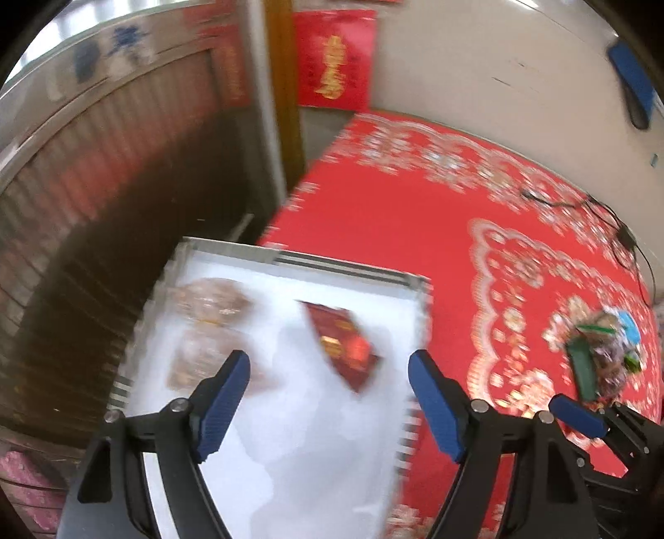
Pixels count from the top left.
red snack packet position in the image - [345, 346]
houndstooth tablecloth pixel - Not in frame.
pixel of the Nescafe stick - Not visible.
